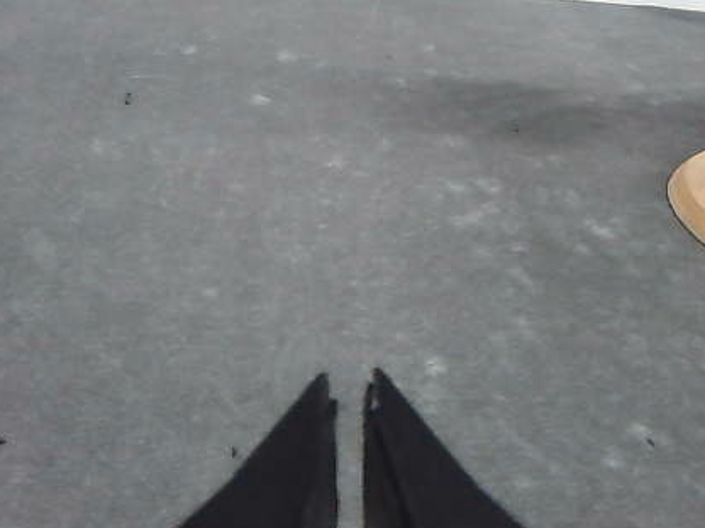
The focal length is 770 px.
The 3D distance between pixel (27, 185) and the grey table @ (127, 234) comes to 6.3 cm.
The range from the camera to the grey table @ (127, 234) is 34.4 cm.
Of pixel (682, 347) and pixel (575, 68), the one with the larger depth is pixel (575, 68).
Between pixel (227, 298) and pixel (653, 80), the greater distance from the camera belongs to pixel (653, 80).
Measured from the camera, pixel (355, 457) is 11.7 cm away.
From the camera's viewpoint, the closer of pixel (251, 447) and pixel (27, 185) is pixel (251, 447).
